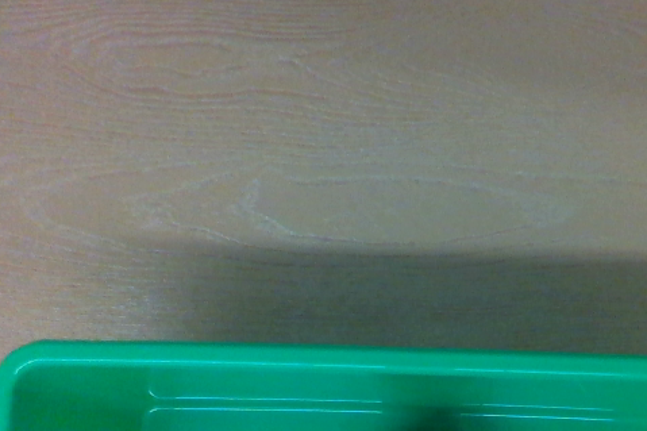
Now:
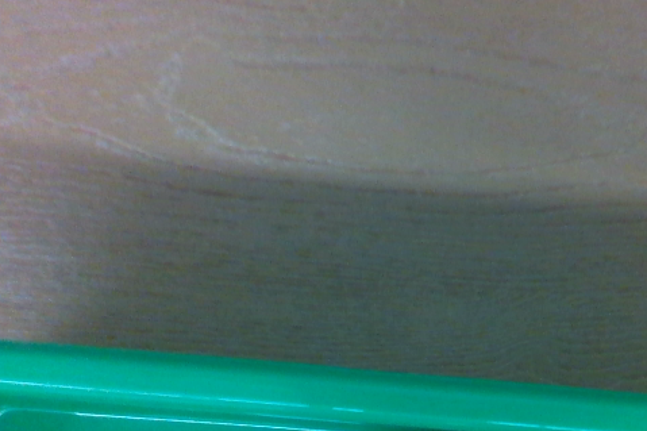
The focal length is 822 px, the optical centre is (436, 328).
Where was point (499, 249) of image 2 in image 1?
[465, 289]
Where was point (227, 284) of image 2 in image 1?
[293, 321]
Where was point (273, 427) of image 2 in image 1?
[326, 411]
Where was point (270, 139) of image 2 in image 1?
[317, 228]
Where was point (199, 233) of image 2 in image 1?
[273, 289]
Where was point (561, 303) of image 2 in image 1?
[507, 321]
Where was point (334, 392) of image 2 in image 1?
[375, 360]
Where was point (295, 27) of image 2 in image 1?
[329, 158]
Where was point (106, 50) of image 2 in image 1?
[210, 179]
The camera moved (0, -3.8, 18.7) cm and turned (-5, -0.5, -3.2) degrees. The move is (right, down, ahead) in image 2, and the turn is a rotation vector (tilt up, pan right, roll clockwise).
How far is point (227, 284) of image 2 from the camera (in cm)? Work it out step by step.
In image 1: (293, 321)
Lens distortion: small
Corrected for the turn = (293, 321) rotated by (5, 0.5, 3.2) degrees = (302, 241)
Disparity in x = 302 − 227 = 75 px
Pixels from centre = 302 − 436 = -134 px
Depth = (focal length × move right − pixels from centre × move ahead) ÷ disparity = (822 × 0 − (-134) × 18.7) ÷ 75 = (0 − (-2505.8)) ÷ 75 = 2505.8 ÷ 75 = 33.4 cm
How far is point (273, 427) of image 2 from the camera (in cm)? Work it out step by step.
In image 1: (326, 411)
Lens distortion: small
Corrected for the turn = (326, 411) rotated by (5, 0.5, 3.2) degrees = (331, 333)
Disparity in y = 333 − 427 = -94 px
Pixels from centre = 333 − 328 = 5 px
Depth = (focal length × move down − pixels from centre × move ahead) ÷ disparity = (822 × (-3.8) − 5 × 18.7) ÷ (-94) = (-3123.6 − 93.5) ÷ (-94) = -3217.1 ÷ (-94) = 34.2 cm
